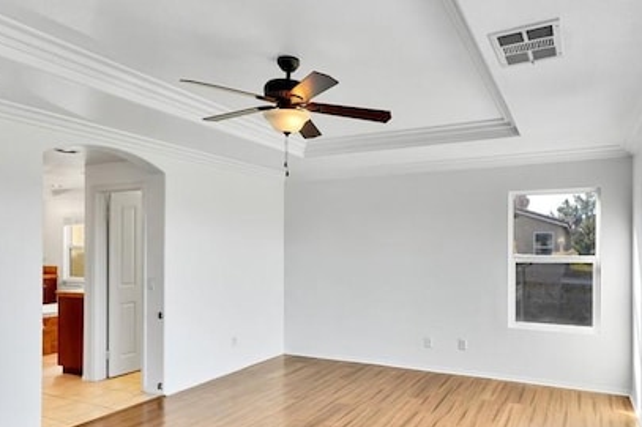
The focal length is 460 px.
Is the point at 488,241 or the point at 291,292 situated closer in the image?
the point at 488,241

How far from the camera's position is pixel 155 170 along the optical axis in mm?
4655

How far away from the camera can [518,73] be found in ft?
8.55

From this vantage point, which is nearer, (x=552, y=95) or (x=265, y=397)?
(x=552, y=95)

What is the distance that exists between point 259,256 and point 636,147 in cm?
419

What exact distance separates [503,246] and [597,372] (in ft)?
5.09

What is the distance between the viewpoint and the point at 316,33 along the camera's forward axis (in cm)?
249

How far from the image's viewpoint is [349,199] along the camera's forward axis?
5.81 metres

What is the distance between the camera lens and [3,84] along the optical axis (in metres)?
2.96

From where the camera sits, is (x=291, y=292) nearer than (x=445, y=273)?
No

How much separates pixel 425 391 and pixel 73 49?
13.0 ft

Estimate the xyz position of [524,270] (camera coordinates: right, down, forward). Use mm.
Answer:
(2223, 622, 4726)

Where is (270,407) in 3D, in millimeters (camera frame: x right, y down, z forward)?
(-444, 1771, 4088)

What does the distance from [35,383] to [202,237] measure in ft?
6.54

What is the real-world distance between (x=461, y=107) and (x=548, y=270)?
2.20 meters

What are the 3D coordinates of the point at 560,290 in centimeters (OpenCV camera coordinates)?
(253, 81, 451)

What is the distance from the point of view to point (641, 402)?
329 centimetres

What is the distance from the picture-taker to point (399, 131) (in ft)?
14.3

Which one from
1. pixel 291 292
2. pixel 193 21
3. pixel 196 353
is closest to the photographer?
pixel 193 21

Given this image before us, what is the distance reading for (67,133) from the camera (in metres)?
3.79

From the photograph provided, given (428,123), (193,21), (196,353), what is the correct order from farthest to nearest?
(196,353)
(428,123)
(193,21)

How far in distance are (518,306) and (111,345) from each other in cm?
449

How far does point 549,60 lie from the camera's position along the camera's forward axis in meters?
2.43
